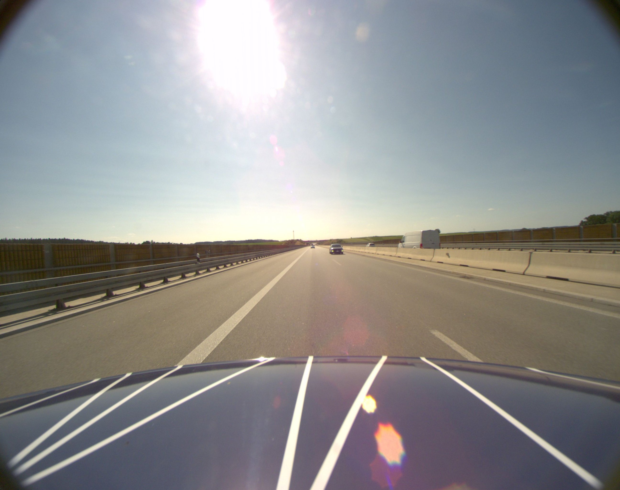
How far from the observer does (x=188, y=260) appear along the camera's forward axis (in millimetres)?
13465

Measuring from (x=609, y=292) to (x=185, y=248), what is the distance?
17.0 meters

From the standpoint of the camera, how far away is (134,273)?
26.1ft

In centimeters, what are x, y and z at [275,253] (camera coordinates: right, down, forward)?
(-615, 108, 3772)

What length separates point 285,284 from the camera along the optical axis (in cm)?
929

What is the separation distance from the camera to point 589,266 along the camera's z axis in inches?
236

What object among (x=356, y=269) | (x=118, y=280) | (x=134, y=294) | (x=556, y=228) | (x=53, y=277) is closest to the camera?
(x=53, y=277)

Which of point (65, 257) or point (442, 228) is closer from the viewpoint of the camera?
point (65, 257)

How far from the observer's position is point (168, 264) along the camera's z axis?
11.6 meters

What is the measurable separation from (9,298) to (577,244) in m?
30.4

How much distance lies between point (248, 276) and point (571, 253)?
25219mm

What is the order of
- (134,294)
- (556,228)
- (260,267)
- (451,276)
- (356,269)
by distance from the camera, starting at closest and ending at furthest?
(134,294)
(451,276)
(356,269)
(260,267)
(556,228)

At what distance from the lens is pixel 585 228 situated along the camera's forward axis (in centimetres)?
1767

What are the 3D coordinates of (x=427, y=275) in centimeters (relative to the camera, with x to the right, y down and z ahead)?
(549, 133, 1030)

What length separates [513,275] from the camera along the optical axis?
26.4ft

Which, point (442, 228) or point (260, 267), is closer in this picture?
point (260, 267)

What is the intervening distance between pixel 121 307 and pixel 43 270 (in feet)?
7.84

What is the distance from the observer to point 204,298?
7.25 metres

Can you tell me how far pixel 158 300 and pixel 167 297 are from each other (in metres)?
0.48

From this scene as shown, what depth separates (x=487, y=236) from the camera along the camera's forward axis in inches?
1087

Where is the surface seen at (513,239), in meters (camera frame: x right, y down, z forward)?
(22.42, -0.91, 24.12)

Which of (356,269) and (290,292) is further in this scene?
(356,269)

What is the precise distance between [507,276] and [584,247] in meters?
16.0
